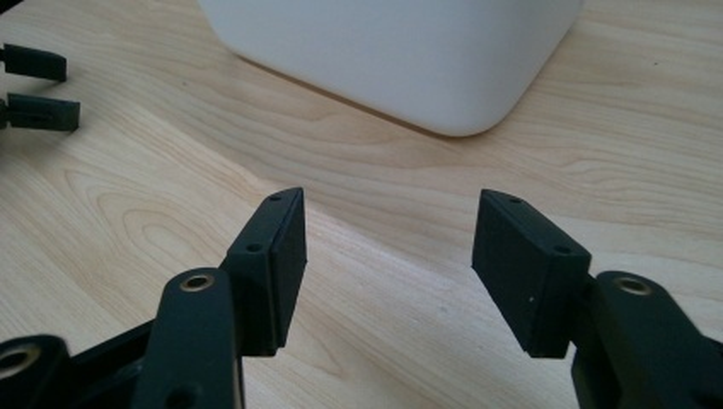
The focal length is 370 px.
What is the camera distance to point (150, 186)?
0.243 meters

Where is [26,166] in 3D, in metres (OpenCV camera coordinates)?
(-0.250, -0.030, 0.275)

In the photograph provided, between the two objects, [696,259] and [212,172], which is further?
[212,172]

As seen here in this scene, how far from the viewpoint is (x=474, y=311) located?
16.9 cm

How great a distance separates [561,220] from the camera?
0.605 ft

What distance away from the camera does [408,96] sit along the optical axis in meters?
0.205

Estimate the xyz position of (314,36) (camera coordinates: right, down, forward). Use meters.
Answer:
(-0.026, -0.098, 0.213)

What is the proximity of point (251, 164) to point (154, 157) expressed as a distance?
0.077 metres

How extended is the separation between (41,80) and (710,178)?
1.642 feet

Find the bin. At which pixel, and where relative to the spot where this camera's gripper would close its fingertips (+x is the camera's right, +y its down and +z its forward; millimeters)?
[401, 51], offset (12, -84, 71)

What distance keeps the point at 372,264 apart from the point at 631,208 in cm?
13.1

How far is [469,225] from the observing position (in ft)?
0.627

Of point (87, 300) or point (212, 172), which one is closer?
point (87, 300)

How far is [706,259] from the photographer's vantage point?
0.164 m

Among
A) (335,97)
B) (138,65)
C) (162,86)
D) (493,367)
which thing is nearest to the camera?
(493,367)

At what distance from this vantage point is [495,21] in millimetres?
154

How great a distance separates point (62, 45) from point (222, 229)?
1.046ft

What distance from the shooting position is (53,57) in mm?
316
